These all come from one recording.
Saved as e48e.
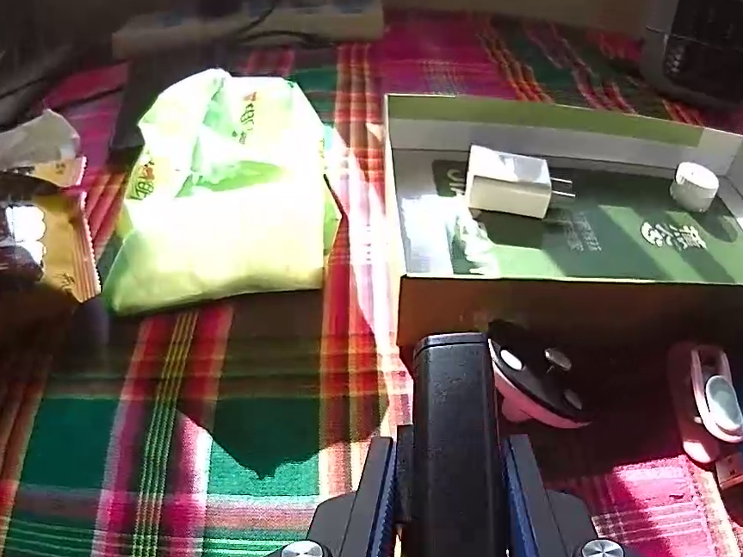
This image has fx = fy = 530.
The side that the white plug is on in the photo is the right.
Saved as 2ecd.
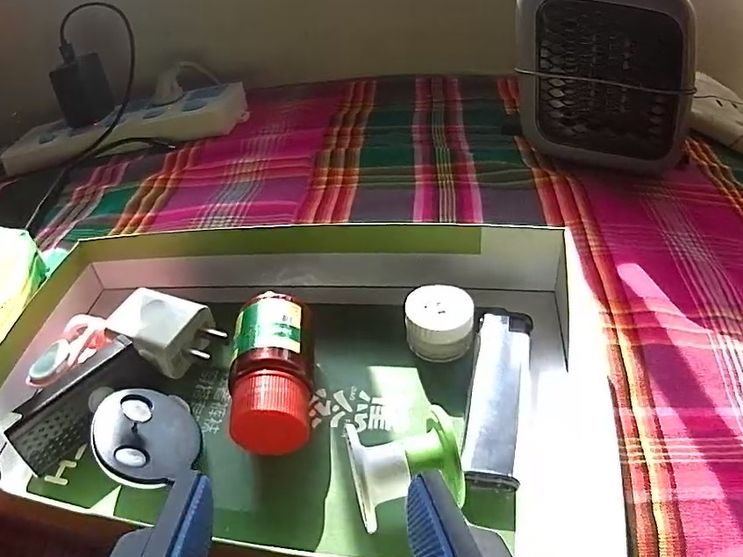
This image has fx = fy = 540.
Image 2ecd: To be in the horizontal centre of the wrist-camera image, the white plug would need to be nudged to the right.
